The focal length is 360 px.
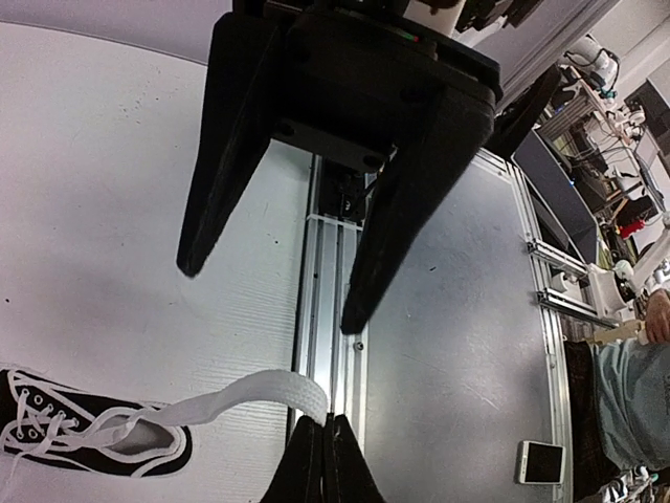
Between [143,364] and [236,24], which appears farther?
[143,364]

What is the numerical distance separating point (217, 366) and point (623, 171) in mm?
3544

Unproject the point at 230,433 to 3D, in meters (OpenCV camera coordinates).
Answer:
(-0.099, 0.197, 0.329)

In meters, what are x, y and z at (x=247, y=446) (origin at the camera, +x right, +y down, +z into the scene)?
(-0.083, 0.213, 0.330)

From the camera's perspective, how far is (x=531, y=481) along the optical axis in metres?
0.437

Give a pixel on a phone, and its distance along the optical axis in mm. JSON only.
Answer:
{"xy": [539, 461], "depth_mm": 462}

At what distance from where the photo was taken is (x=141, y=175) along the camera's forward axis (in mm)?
410

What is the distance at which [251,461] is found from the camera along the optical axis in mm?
324

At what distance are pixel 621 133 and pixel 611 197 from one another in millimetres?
737

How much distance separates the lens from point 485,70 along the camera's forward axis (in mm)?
107

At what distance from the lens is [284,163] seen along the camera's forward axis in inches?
20.46

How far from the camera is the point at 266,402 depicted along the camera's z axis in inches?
14.19

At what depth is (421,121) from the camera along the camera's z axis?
0.361ft

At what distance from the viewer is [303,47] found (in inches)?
4.00

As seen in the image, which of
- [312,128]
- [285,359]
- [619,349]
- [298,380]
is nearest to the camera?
[298,380]

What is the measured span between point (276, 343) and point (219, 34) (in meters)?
0.354

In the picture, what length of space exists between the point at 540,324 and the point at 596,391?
0.357 m
